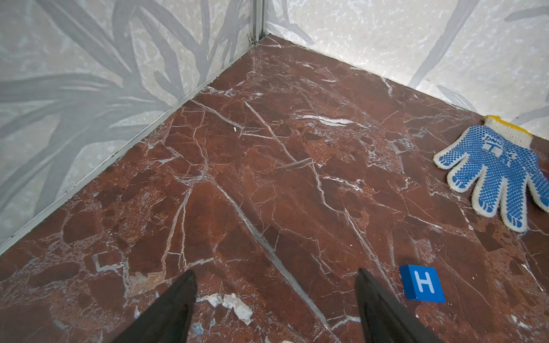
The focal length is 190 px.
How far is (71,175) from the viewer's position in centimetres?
27.3

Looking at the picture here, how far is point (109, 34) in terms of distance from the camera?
0.25m

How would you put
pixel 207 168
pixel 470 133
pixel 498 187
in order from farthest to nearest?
pixel 470 133 → pixel 498 187 → pixel 207 168

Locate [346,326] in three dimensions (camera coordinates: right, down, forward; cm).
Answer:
(6.9, 13.8, 18.3)

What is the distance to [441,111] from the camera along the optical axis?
1.216ft

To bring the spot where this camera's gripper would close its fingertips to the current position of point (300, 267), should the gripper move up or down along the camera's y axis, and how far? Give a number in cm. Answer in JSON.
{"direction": "down", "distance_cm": 4.6}

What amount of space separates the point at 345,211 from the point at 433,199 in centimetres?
13.2

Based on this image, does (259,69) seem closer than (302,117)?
No

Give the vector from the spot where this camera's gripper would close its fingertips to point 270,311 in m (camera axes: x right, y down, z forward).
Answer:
(-0.002, 0.075, 0.089)

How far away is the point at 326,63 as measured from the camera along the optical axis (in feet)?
1.38

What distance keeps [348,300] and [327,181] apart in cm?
13.0

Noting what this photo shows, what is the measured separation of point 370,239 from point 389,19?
402 mm

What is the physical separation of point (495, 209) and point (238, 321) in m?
0.35

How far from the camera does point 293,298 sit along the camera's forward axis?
0.19 metres

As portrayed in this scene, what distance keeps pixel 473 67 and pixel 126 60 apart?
23.74 inches

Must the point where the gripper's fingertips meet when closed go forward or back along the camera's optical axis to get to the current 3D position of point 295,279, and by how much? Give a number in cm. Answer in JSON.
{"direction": "forward", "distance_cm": 10.5}

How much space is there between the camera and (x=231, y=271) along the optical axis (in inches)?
7.78

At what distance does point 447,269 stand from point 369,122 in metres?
0.22

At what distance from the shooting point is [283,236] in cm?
22.1

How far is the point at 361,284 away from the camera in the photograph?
8.7cm

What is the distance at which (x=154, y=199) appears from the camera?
228 millimetres

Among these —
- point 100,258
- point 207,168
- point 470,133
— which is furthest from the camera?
point 470,133

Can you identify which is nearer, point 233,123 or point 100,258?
point 100,258

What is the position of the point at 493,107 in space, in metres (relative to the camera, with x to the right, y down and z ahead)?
(0.450, -0.120, 0.393)

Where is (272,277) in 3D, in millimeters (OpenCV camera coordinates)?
(-1, 103, 198)

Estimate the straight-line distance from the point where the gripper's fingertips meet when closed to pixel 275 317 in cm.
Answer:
11.7
